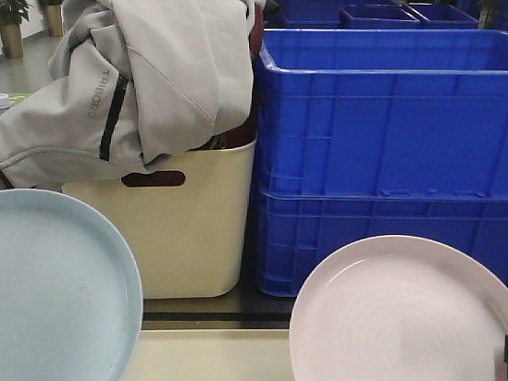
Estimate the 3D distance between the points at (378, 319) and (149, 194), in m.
0.30
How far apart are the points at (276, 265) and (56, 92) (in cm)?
36.3
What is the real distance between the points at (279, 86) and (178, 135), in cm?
14.9
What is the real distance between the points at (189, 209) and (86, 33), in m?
0.24
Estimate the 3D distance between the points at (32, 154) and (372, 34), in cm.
61.0
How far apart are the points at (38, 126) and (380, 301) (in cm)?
35.4
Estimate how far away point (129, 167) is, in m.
0.44
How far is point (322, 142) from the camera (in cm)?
54.7
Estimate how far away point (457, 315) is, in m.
0.37
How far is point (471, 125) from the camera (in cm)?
53.8
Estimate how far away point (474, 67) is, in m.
0.79
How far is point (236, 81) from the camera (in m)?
0.48
